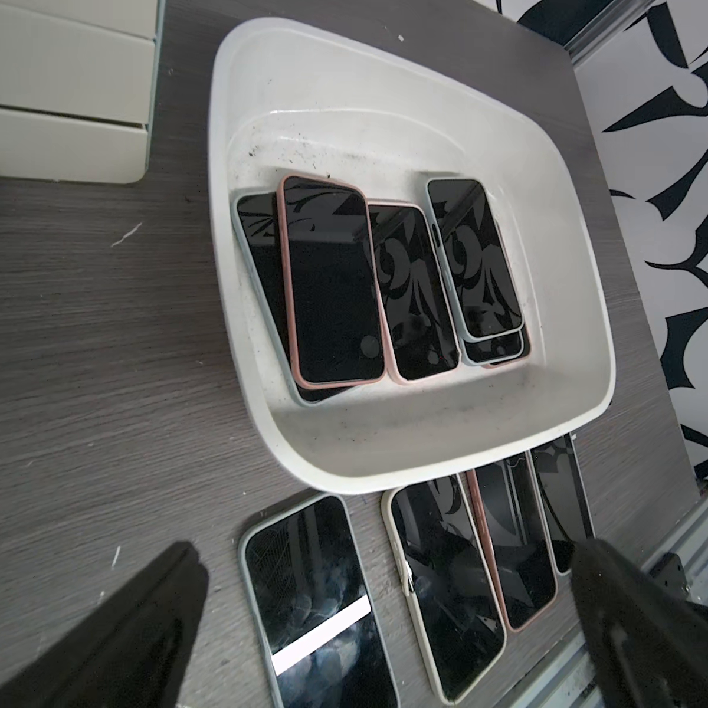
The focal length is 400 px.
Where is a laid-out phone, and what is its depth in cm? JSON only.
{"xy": [313, 610], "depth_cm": 25.3}
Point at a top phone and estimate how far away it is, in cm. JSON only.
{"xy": [486, 305], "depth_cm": 37.9}
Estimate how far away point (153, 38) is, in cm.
16.6
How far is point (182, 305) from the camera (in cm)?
25.4
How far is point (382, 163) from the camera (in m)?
0.368
